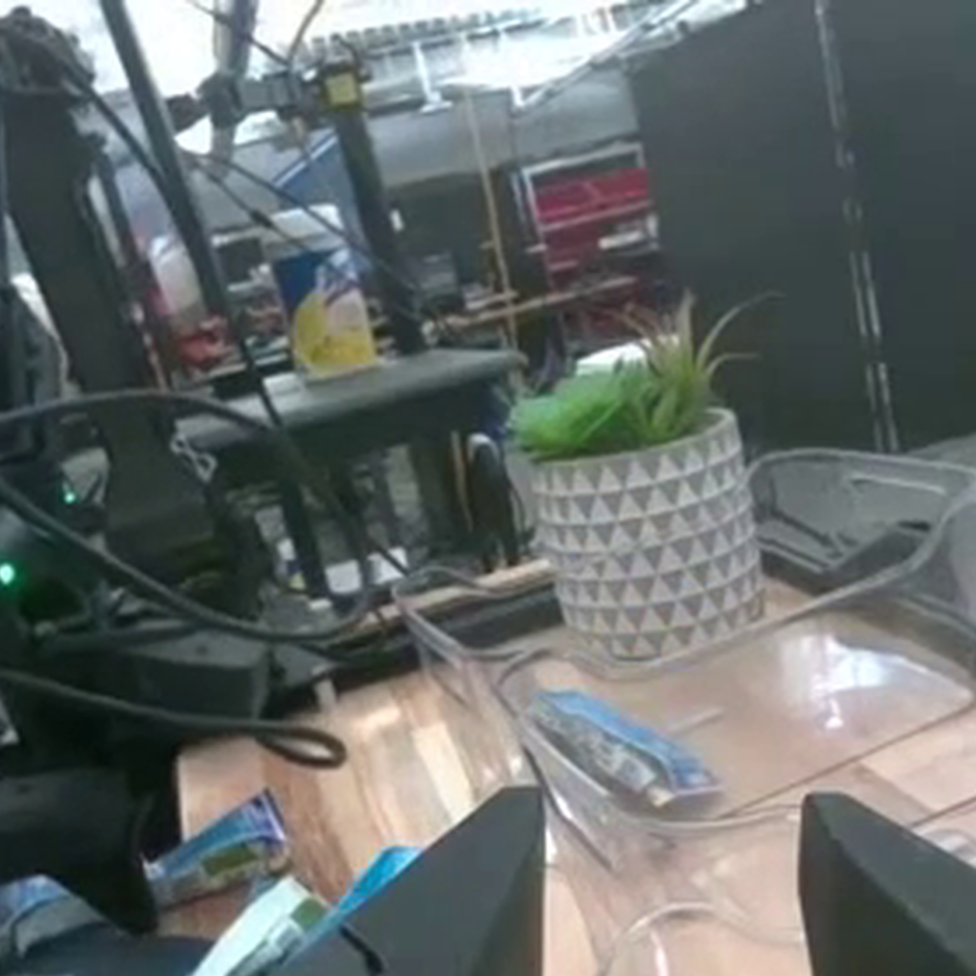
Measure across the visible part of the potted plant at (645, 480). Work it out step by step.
Real size ≈ 12.9 cm
Edges: (535, 490), (747, 472)
Apparent size = √((747 − 535)² + (490 − 472)²) = 213 px
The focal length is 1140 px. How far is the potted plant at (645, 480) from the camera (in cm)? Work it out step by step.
Distance = focal length × real size / apparent size = 1140 × 12.9 / 213 = 69.0 cm
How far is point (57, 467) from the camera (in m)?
0.458
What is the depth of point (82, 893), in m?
0.479
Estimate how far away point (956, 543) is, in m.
0.563
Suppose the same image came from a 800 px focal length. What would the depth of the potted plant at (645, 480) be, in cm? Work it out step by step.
Distance = focal length × real size / apparent size = 800 × 12.9 / 213 = 48.5 cm
